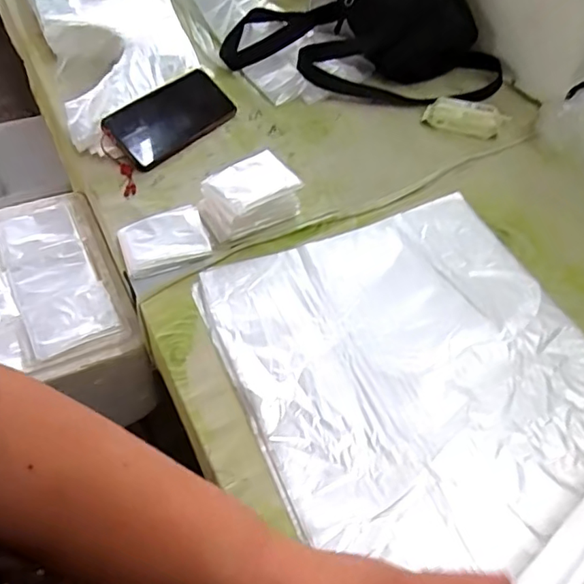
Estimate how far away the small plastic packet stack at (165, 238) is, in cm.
55.2
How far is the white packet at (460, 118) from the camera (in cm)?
68.2
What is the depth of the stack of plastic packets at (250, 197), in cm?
56.8
